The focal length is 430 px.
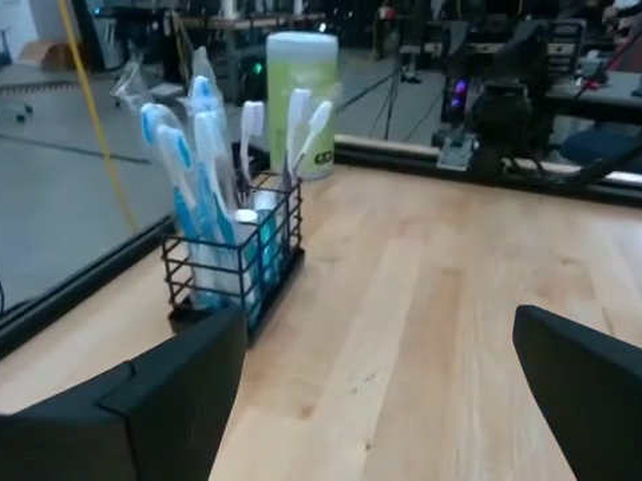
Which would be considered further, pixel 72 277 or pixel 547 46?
pixel 547 46

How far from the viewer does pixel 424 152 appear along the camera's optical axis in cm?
79.0

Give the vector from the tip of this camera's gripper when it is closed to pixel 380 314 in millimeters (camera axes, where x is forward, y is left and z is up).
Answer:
(306, -43, -51)

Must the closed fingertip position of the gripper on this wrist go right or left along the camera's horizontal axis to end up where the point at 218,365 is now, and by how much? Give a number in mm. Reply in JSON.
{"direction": "left", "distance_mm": 35}

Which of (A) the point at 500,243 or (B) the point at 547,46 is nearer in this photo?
(B) the point at 547,46

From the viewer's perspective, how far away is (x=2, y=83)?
4.705 meters

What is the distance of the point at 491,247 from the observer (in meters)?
0.527

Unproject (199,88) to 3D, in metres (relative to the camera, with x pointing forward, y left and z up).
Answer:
(0.325, 0.090, 0.113)

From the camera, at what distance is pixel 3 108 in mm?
4117

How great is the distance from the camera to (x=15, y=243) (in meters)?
2.106

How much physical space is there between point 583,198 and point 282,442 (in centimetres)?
61.6

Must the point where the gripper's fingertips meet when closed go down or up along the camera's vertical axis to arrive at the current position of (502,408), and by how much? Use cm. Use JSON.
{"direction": "down", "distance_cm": 10.6}

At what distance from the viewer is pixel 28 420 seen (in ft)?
0.143

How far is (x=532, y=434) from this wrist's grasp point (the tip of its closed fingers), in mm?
259

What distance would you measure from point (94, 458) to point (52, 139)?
405.8cm

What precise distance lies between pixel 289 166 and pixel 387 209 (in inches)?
9.71

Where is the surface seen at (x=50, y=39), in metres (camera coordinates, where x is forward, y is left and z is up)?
(5.261, 3.225, 2.400)

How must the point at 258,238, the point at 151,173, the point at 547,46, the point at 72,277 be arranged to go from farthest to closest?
the point at 151,173 → the point at 547,46 → the point at 72,277 → the point at 258,238

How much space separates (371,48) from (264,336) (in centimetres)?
590.9

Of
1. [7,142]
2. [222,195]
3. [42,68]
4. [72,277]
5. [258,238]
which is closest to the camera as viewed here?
[222,195]

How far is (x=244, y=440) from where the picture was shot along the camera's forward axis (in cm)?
29.2

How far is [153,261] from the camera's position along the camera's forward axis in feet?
1.597

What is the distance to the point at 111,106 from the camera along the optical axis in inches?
170.88

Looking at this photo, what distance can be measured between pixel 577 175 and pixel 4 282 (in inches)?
82.78

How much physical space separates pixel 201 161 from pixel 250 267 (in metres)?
0.099

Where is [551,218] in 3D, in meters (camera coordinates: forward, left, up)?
(0.607, -0.332, 0.032)

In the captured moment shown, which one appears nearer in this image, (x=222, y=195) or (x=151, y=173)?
(x=222, y=195)
